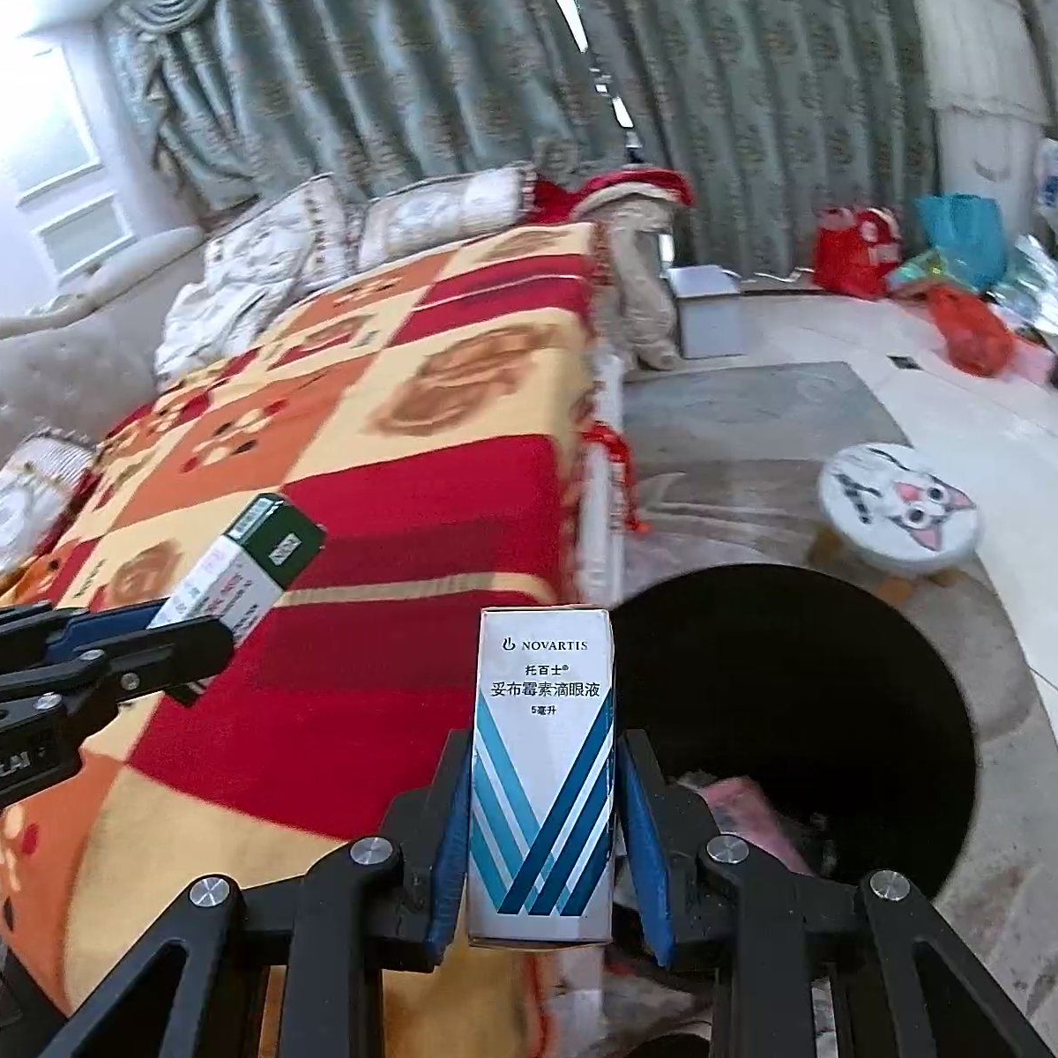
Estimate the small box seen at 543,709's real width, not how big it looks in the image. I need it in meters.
About 0.027 m, judging by the image.
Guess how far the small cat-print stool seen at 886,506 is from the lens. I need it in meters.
Somewhere near 0.647 m.
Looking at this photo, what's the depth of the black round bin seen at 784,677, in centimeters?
About 27.0 cm.
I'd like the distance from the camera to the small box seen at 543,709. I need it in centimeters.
Somewhere near 10.8 cm.
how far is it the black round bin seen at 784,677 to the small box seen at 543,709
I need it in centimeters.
I get 20.9 cm.
